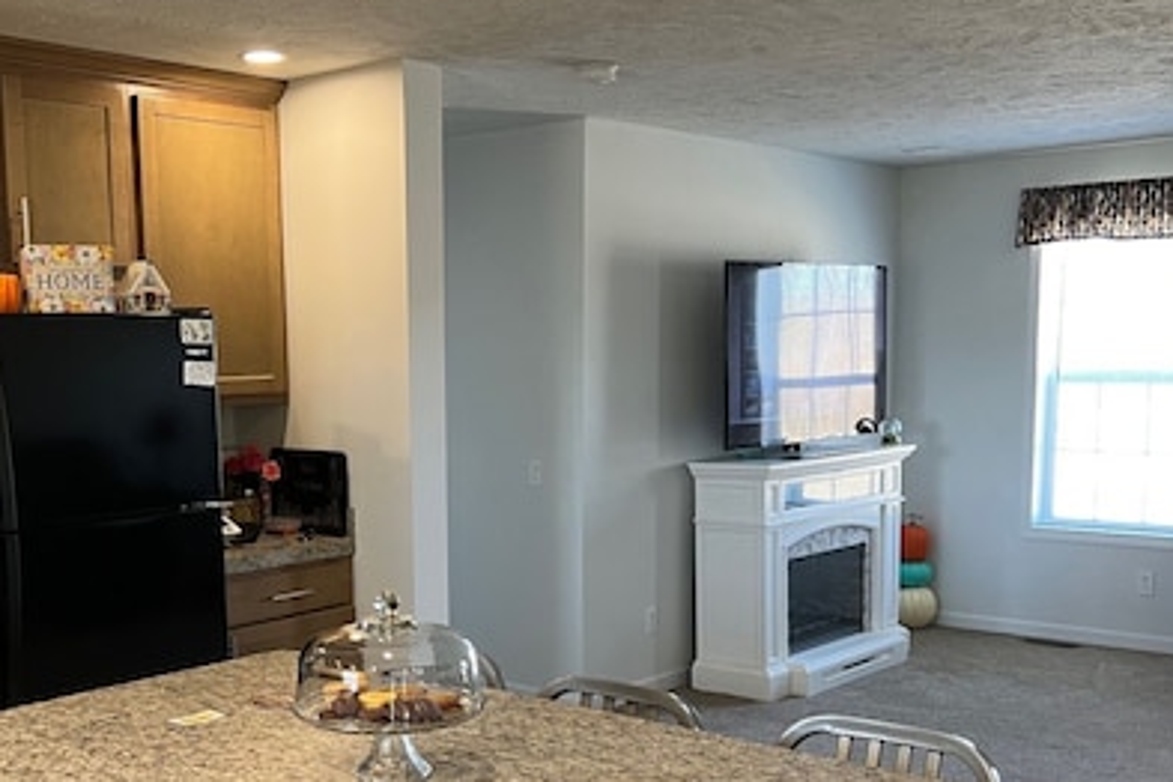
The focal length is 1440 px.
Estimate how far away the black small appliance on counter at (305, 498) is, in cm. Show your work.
Edges: (311, 449), (311, 533)
Real size ≈ 27.6 cm
Size in pixels = 533 − 449 = 84 px
Distance from the camera = focal length × real size / size in pixels = 1440 × 27.6 / 84 = 473.1 cm
